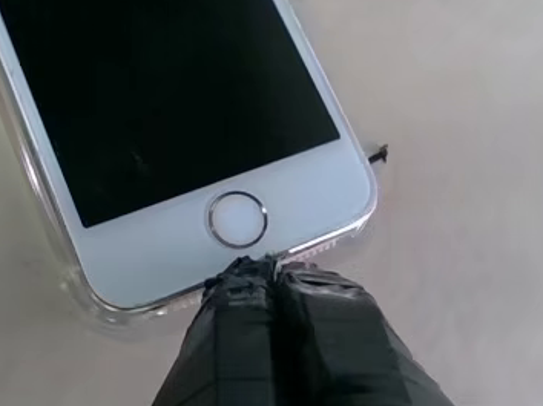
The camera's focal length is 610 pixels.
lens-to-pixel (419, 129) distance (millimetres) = 131
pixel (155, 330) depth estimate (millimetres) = 107
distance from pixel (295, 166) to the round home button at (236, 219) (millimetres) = 16
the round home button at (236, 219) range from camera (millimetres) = 112
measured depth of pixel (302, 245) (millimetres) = 116
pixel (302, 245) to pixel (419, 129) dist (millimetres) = 38
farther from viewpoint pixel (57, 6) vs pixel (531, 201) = pixel (531, 201)
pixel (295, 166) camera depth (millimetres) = 118
